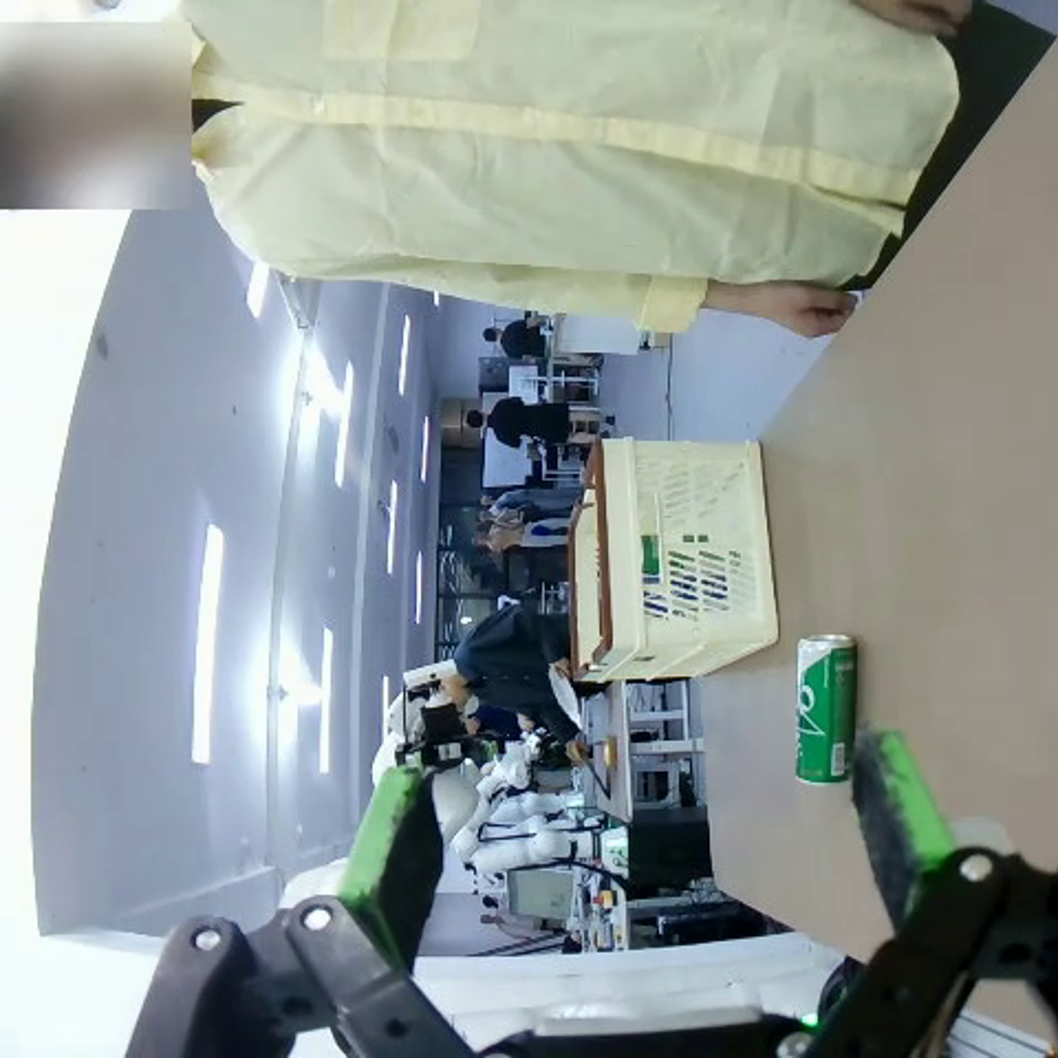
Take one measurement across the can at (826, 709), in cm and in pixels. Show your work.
Physical size: about 5.1 cm
Edges: (796, 709), (856, 709)
Size in pixels = 856 - 796 = 60 px
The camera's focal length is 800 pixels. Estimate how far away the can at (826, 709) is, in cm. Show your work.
Depth = focal length * physical size / size in pixels = 800 * 5.1 / 60 = 68.0 cm
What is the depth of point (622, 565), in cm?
80.4
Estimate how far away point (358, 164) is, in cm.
55.8
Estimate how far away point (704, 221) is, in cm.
63.2
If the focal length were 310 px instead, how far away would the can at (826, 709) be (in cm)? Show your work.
Depth = focal length * physical size / size in pixels = 310 * 5.1 / 60 = 26.4 cm
